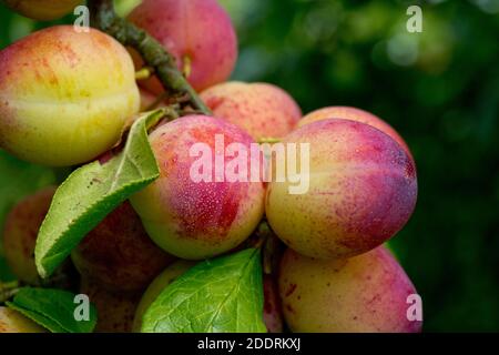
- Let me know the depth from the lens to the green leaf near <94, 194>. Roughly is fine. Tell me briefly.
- Looks like 341mm.
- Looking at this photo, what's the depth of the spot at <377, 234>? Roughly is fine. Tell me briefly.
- Close to 351mm.
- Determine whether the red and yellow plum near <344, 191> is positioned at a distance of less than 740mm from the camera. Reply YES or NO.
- YES.
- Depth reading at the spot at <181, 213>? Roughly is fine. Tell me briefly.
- Roughly 351mm.
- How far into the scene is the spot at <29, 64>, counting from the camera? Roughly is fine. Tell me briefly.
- Somewhere near 354mm.
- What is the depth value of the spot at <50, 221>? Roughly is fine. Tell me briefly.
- 335mm.
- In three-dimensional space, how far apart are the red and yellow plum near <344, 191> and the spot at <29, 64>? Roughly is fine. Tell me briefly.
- 102mm or so.
